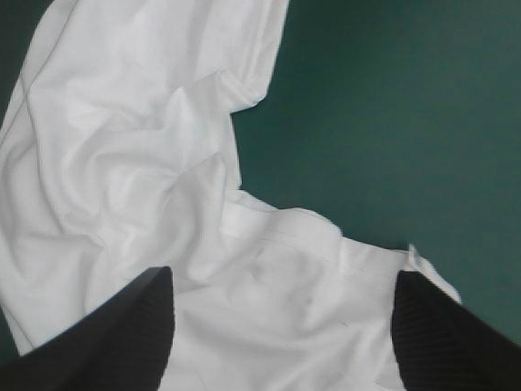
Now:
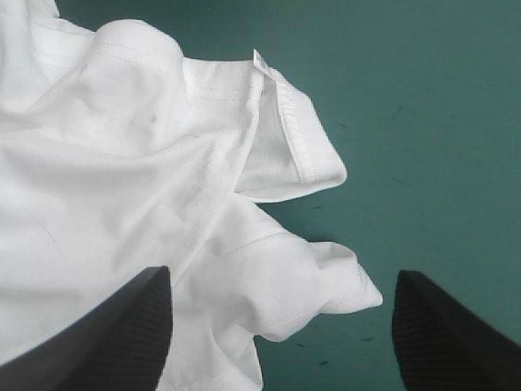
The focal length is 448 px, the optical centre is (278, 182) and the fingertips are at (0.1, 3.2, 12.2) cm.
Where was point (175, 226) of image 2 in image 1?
out of view
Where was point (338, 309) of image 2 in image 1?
out of view
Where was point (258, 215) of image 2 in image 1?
out of view
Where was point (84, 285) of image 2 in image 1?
out of view
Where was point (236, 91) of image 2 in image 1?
[387, 278]
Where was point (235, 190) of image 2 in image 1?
[375, 381]
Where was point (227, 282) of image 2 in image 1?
out of view
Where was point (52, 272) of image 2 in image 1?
out of view
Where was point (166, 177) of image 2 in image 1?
[312, 357]
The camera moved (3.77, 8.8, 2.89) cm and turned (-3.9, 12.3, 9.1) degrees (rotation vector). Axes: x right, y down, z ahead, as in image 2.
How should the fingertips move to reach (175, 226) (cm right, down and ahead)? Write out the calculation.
In image 1: out of view, so can't triangulate
Estimated depth ≈ 24.1 cm
Right of the camera = (x − centre x) × depth / focal length = (175 − 278) × 24.1 / 448 = -5.5 cm
Down from the camera = (y − centre y) × depth / focal length = (226 − 182) × 24.1 / 448 = 2.4 cm
From the fingertips = (right, down, depth) − fingertips = (-5.5, 2.4, 24.1) − (0.1, 3.2, 12.2) = (-5.6, -0.8, 11.9) cm
Is that point where the fingertips would close? no
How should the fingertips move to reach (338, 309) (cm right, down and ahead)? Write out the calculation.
In image 1: out of view, so can't triangulate
Estimated depth ≈ 26.3 cm
Right of the camera = (x − centre x) × depth / focal length = (338 − 278) × 26.3 / 448 = 3.5 cm
Down from the camera = (y − centre y) × depth / focal length = (309 − 182) × 26.3 / 448 = 7.5 cm
From the fingertips = (right, down, depth) − fingertips = (3.5, 7.5, 26.3) − (0.1, 3.2, 12.2) = (3.4, 4.3, 14.1) cm
Is that point where the fingertips would close? no
